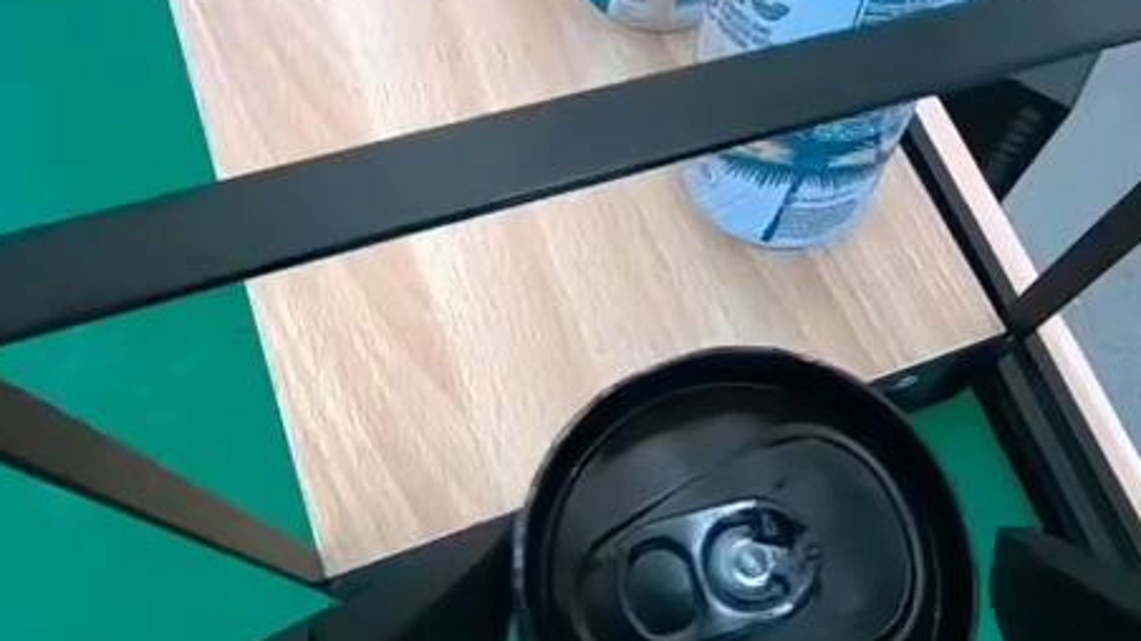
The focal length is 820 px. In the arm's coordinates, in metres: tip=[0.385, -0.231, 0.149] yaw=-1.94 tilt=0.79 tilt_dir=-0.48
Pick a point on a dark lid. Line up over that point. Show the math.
Dark lid: pixel (743, 576)
Where the gripper would land: (759, 560)
Offset right in the image ≈ -0.004 m
Offset up in the image ≈ -0.005 m
Image right, in the arm's axes = (cos(yaw), sin(yaw)) = (cos(-1.94), sin(-1.94)) = (-0.361, -0.933)
Image up, in the arm's axes = (-sin(yaw), cos(yaw)) = (0.933, -0.361)
Move = offset right × image right + offset up × image up = -0.004 × (-0.361, -0.933) + (-0.005) × (0.933, -0.361) = (-0.003, 0.006) m
Target = tip + move = (0.385, -0.231) + (-0.003, 0.006) = (0.382, -0.225) m
Length of the move = √((-0.003)² + 0.006²) = 0.007 m
Lined up to begin with (within 0.02 m)? 0.007 < 0.02, so yes
